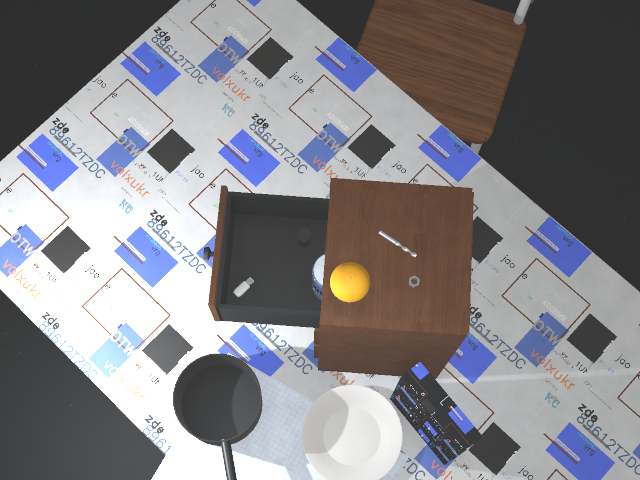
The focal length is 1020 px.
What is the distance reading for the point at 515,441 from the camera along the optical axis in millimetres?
2386

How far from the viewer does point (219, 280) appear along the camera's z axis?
2012 millimetres

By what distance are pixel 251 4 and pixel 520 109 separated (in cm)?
107.7

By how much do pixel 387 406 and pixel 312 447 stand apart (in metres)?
0.199

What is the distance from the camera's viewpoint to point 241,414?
2394 millimetres

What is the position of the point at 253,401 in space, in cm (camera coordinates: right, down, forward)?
(-15.7, 38.1, 240.3)

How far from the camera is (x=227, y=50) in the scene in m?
2.677

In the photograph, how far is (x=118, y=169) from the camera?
2577 millimetres

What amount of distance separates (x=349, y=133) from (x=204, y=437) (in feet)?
2.766

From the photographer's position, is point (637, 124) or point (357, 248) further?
point (637, 124)

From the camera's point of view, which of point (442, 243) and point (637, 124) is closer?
point (442, 243)

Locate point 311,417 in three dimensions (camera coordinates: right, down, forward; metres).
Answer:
(-0.020, 0.414, 2.379)

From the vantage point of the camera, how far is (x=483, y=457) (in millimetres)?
2374

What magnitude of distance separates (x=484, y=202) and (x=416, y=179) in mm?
180

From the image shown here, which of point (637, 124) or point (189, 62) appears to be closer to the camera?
point (189, 62)

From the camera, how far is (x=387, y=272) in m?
1.971

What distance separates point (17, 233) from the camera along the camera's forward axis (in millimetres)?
2525
